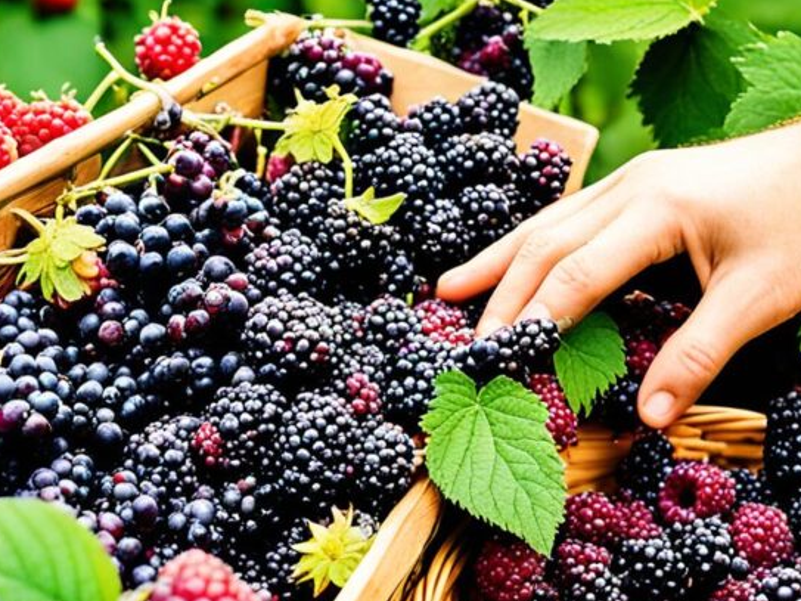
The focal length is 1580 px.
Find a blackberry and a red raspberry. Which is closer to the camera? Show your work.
Blackberry: pixel (797, 443), depth: about 48.8 cm
Red raspberry: pixel (210, 595), depth: about 35.9 cm
Compare the depths: 35.9 < 48.8
Answer: red raspberry
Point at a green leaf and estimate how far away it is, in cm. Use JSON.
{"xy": [18, 557], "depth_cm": 34.6}
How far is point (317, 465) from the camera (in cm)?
42.2
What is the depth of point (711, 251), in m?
0.49
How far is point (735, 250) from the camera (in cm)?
48.2
